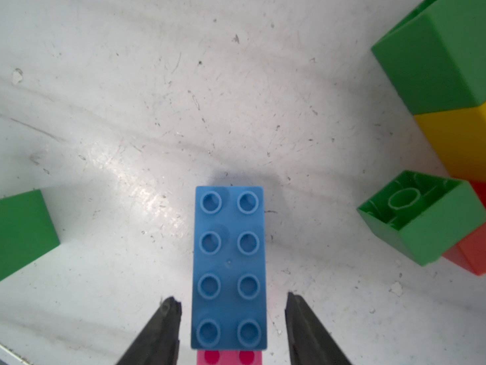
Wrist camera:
With the camera looking straight north, which compass direction, east or west, leads from the green brick seen at [476, 34] toward the blue brick seen at [228, 267]?
(A) west
(B) east
A
If the gripper shifted slightly left, as seen from its camera, would its distance to the green brick seen at [476, 34] become smaller or larger?
(A) larger
(B) smaller
A
